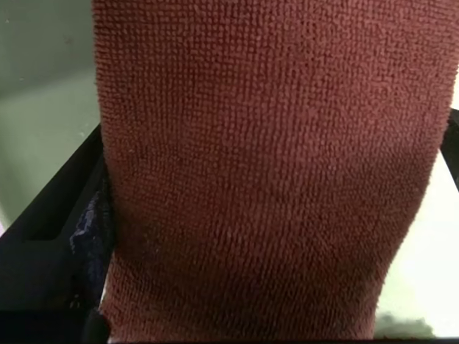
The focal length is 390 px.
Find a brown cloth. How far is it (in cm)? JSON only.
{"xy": [277, 91], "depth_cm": 7.2}
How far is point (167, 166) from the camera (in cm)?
7.9
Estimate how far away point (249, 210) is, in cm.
7.8
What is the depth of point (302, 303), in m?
0.084
